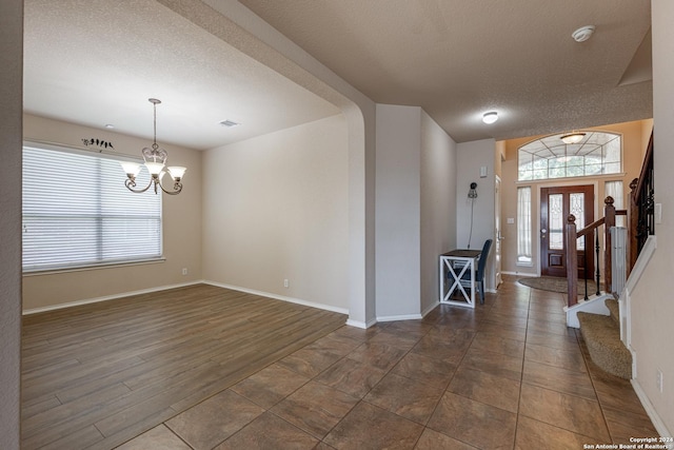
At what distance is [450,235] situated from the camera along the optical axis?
504 cm

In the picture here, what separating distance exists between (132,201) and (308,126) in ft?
11.2

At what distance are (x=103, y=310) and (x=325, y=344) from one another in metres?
3.50

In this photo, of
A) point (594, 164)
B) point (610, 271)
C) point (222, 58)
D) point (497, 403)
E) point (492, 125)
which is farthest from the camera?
point (594, 164)

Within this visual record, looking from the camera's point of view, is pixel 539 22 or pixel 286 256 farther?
pixel 286 256

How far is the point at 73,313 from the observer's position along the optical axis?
4.09 m

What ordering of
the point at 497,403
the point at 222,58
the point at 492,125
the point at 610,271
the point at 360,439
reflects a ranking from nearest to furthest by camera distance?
the point at 360,439 → the point at 497,403 → the point at 222,58 → the point at 610,271 → the point at 492,125

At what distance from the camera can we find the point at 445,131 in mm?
4723

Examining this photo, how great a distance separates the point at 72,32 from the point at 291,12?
1.83 meters

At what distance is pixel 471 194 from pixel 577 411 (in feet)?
12.7

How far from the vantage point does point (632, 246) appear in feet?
9.13

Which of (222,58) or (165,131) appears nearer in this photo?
(222,58)

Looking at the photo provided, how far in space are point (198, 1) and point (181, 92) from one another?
1.90m

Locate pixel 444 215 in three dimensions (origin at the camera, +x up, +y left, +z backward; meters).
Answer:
(0.15, -1.76, -4.75)

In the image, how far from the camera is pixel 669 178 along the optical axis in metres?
1.65

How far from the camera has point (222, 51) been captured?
2.60m

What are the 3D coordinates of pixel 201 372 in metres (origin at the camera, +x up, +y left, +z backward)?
(-1.26, 1.16, -2.49)

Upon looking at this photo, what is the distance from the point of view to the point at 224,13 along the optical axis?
1884mm

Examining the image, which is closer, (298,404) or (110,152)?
(298,404)

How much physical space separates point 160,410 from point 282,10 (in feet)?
9.51

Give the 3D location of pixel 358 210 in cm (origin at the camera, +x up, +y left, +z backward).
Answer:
(18, -26, -347)

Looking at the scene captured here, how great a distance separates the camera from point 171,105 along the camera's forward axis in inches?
148

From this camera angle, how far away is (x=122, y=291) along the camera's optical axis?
4961mm
